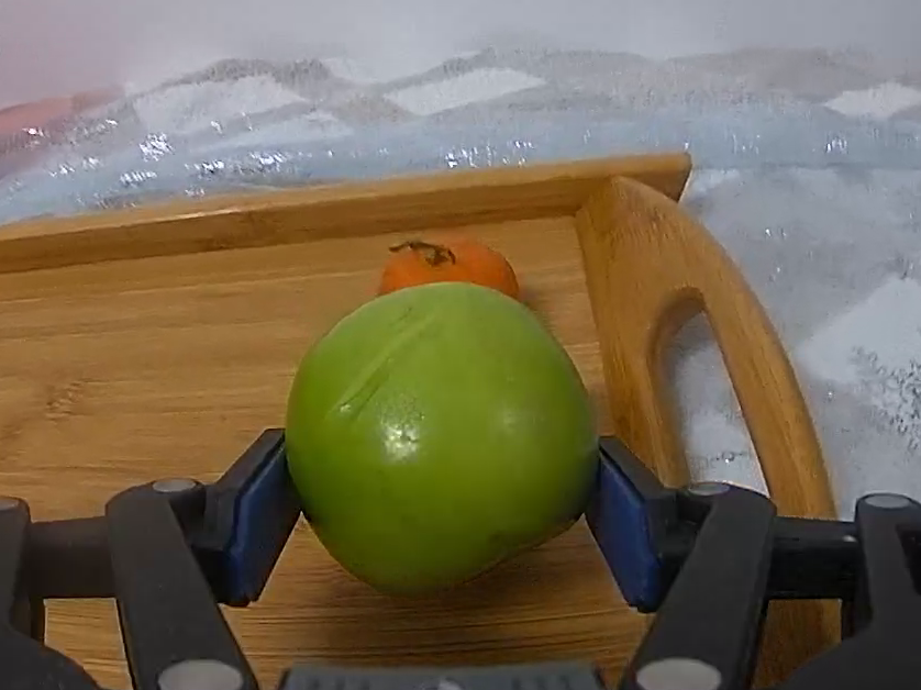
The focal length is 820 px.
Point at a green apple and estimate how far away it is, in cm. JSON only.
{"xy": [443, 443], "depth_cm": 11.5}
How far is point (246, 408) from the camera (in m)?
0.22
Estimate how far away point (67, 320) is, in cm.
26.8
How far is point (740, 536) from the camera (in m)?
0.09
